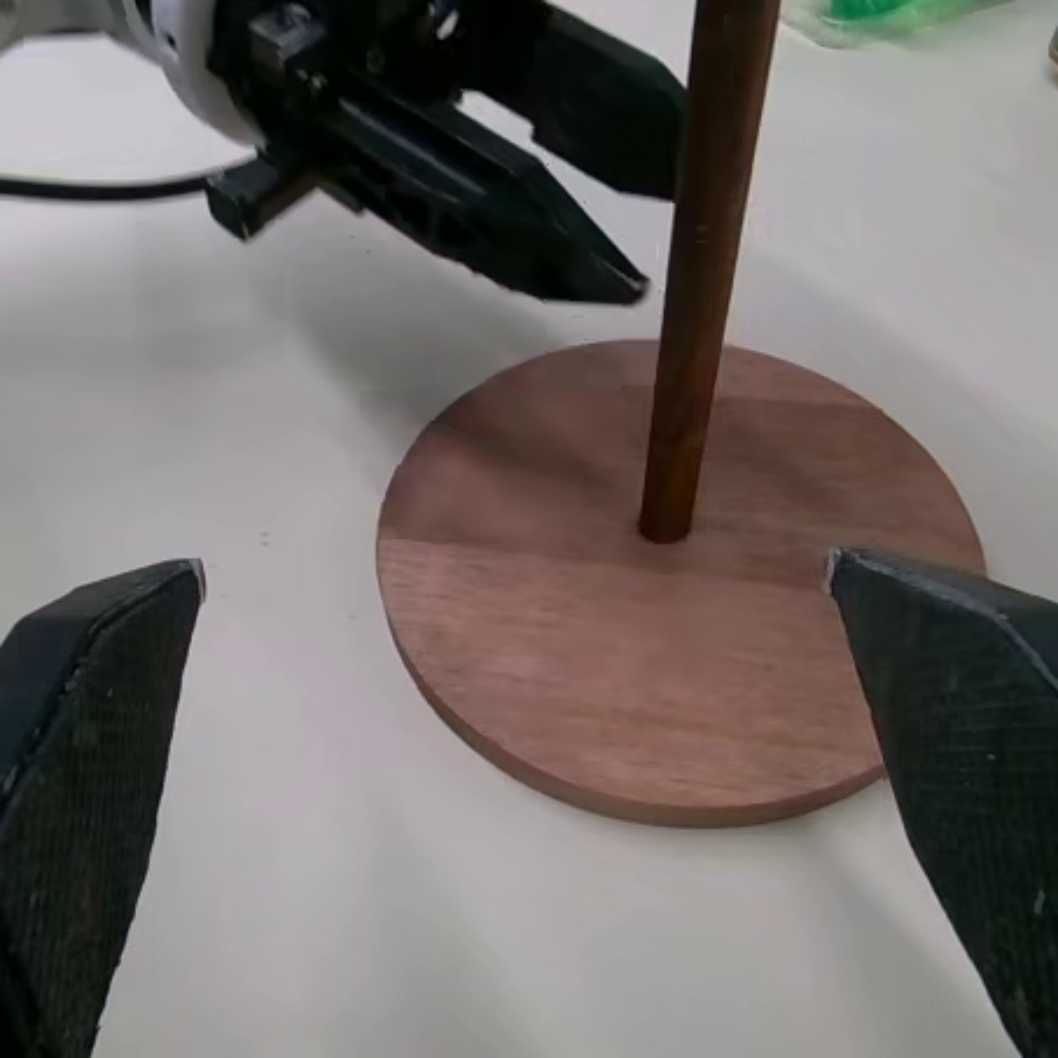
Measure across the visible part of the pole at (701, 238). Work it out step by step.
Physical span ≈ 1.2 cm
Opposite edges: (671, 234), (740, 245)
Span in pixels = √((740 − 671)² + (245 − 234)²) = 70 px
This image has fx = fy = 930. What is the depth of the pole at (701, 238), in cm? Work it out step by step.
Distance = focal length × physical span ÷ span in pixels = 930 × 1.2 ÷ 70 = 15.9 cm
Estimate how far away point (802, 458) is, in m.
0.224
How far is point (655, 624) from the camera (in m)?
0.198
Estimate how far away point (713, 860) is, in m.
0.174
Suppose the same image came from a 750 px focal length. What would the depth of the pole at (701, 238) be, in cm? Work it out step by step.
Distance = focal length × physical span ÷ span in pixels = 750 × 1.2 ÷ 70 = 12.9 cm
